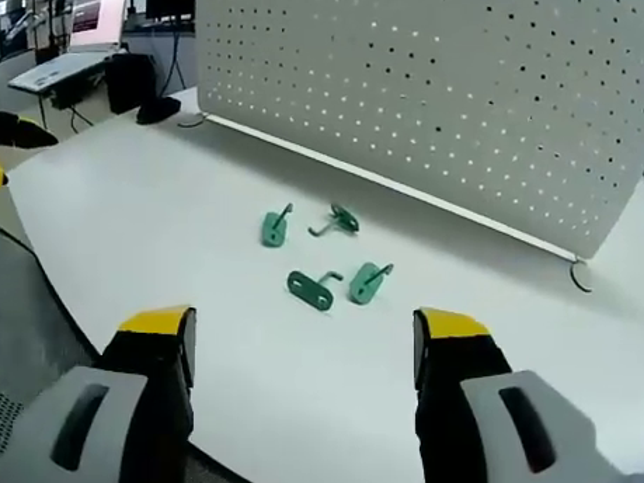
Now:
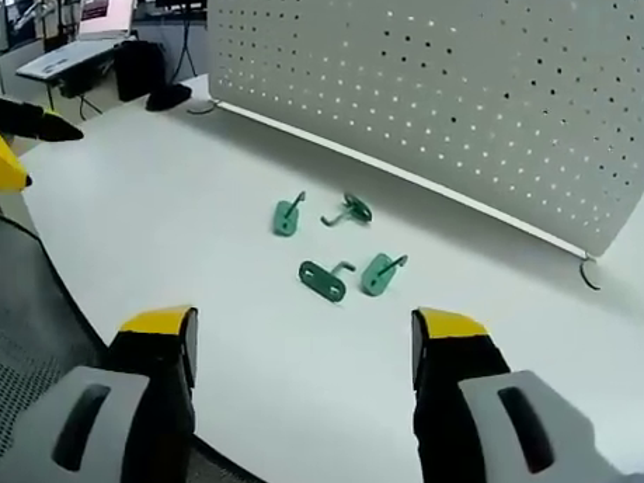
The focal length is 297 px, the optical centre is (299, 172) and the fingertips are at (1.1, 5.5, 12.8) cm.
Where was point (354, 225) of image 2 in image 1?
[341, 235]
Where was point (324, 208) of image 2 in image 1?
[312, 219]
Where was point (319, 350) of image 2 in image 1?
[308, 358]
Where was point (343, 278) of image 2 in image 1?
[330, 287]
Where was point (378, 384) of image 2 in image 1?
[367, 391]
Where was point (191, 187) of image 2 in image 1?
[181, 200]
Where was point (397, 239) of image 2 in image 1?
[384, 248]
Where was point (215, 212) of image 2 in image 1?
[204, 224]
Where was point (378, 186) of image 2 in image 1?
[364, 196]
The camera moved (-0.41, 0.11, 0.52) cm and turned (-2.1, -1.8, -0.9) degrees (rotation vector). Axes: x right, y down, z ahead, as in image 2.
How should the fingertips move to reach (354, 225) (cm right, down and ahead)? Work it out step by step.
Same point in image 1: (341, 235)
Lens distortion: small
With the camera's turn undone = (341, 235) rotated by (2.1, 1.8, 0.9) degrees = (349, 225)
Parallax in x = 349 − 354 = -5 px, too small to triangulate
Depth by eye ≈ 30.5 cm
Right of the camera ≈ 5.8 cm
Down from the camera ≈ 5.6 cm
From the fingertips = (right, down, depth) − fingertips = (5.8, 5.6, 30.5) − (1.1, 5.5, 12.8) = (4.7, 0.1, 17.7) cm
Between the fingers? no
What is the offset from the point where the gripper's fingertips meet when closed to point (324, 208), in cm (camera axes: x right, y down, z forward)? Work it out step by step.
Same point in image 1: (312, 219)
Lens distortion: small
With the camera's turn undone = (312, 219) rotated by (2.1, 1.8, 0.9) degrees = (321, 208)
Parallax in x = 321 − 324 = -3 px, too small to triangulate
Depth by eye ≈ 32.6 cm
Right of the camera = (x − centre x) × depth / focal length = (324 − 299) × 32.6 / 297 = 2.7 cm
Down from the camera = (y − centre y) × depth / focal length = (208 − 172) × 32.6 / 297 = 4.0 cm
From the fingertips = (right, down, depth) − fingertips = (2.7, 4.0, 32.6) − (1.1, 5.5, 12.8) = (1.6, -1.5, 19.8) cm
Between the fingers? no
